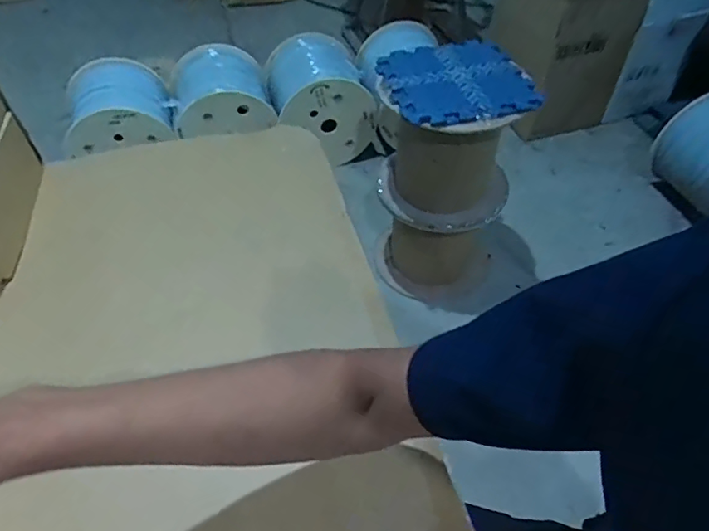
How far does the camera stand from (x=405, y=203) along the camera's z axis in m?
1.372

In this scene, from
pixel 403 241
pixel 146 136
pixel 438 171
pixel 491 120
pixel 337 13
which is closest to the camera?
pixel 491 120

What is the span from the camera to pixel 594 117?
2332 mm

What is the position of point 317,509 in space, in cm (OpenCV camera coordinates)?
(-3.2, 21.1, 44.8)

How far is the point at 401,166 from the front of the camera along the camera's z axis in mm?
1294

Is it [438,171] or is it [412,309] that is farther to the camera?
[412,309]

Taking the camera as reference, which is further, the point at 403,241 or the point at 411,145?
the point at 403,241

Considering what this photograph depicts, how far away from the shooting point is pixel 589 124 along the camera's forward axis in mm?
2412

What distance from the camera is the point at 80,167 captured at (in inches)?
28.11

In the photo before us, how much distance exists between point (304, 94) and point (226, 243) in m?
1.175

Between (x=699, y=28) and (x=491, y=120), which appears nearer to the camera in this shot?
(x=491, y=120)

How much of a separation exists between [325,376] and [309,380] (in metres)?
0.011

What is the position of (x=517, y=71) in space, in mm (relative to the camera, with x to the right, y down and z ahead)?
(358, -425, 1138)

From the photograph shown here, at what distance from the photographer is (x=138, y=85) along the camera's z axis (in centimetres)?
178.7

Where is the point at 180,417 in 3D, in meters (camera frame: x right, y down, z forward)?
(-0.112, 0.098, 0.335)

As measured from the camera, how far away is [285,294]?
0.674 metres

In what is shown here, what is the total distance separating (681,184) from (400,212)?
3.617 feet

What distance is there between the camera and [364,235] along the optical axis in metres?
1.902

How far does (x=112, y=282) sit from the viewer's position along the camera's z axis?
0.681 metres

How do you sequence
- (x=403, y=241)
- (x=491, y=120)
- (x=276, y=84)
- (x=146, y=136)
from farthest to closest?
(x=276, y=84) → (x=146, y=136) → (x=403, y=241) → (x=491, y=120)

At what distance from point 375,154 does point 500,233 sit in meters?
0.658

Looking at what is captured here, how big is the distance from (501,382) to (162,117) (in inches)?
64.85

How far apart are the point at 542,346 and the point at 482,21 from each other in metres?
2.599
